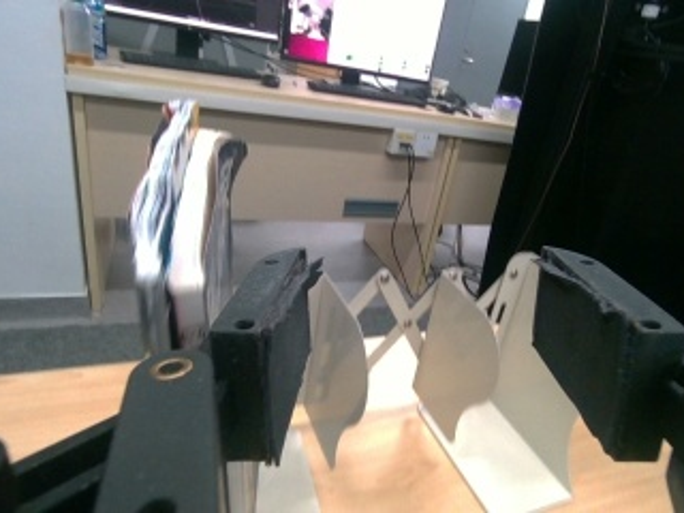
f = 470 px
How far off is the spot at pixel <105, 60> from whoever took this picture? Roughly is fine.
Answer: Around 137 cm.
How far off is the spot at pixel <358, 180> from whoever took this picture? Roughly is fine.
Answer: Around 164 cm.
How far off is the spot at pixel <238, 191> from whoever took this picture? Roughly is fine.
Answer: Around 153 cm.
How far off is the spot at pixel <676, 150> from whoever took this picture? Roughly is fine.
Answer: Around 126 cm.
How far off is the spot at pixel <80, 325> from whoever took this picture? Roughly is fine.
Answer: Around 150 cm.
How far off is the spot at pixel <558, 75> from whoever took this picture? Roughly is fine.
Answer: Around 138 cm.
